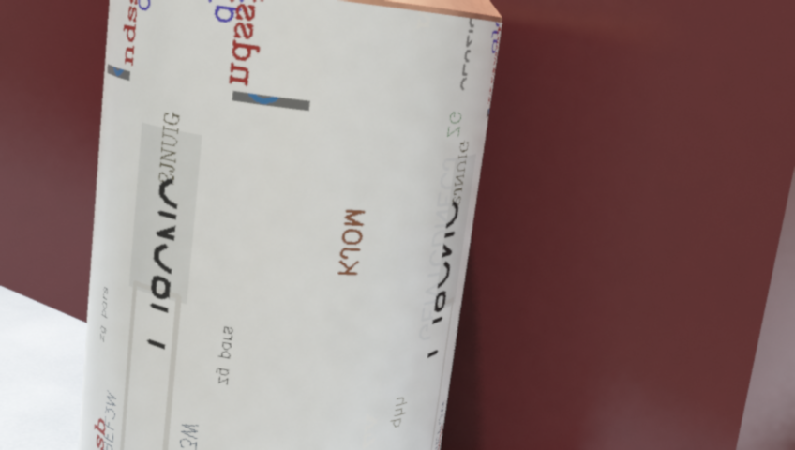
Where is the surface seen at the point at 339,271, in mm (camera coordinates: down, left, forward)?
(8, 10, 174)

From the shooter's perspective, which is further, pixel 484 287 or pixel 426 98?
pixel 484 287

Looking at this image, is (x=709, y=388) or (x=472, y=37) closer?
(x=472, y=37)

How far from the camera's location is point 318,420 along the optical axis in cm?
17.9

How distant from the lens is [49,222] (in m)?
0.322

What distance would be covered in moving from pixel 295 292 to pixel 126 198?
3.5 centimetres

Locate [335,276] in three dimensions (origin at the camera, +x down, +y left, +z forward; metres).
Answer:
(0.009, 0.011, 0.174)

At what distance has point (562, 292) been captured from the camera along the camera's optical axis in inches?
8.59

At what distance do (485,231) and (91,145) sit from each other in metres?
0.138

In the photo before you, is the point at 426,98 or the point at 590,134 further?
the point at 590,134

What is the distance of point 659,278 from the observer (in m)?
0.205

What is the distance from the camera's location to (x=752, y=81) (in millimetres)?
191

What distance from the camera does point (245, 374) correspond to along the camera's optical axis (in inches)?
6.89

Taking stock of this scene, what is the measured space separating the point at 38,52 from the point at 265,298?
0.600ft

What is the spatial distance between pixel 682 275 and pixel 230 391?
9.1cm

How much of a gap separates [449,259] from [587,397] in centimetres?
5.1

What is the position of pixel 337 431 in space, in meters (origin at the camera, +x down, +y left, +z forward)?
(0.036, 0.011, 0.180)

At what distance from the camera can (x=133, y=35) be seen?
6.90 inches

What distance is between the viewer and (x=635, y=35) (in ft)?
0.669

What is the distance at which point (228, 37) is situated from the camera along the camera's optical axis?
0.540 feet

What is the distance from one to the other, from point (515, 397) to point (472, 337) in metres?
0.017

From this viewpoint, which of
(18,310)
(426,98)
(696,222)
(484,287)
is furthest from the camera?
(18,310)

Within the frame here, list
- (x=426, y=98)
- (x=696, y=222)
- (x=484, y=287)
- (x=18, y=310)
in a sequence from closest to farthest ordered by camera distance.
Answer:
1. (x=426, y=98)
2. (x=696, y=222)
3. (x=484, y=287)
4. (x=18, y=310)
